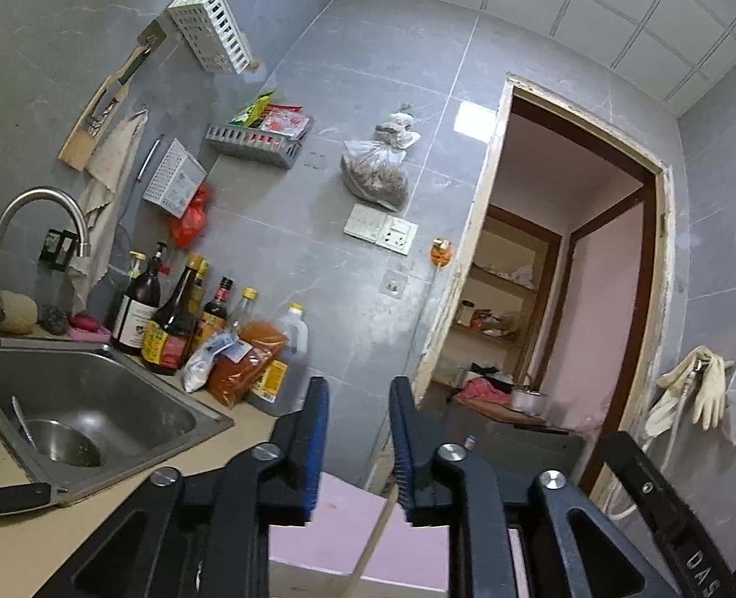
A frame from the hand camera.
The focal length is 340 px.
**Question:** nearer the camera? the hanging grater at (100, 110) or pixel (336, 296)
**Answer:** The hanging grater at (100, 110) is closer.

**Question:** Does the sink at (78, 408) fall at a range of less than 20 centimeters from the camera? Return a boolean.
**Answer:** False

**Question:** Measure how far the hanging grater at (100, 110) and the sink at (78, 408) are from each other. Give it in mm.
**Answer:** approx 578 millimeters

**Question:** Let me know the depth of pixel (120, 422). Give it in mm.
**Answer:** It's roughly 505 millimeters from the lens.

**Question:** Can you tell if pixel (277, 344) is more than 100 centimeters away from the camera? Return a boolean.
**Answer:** False

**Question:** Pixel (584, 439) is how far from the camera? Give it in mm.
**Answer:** 1133 millimeters, roughly.

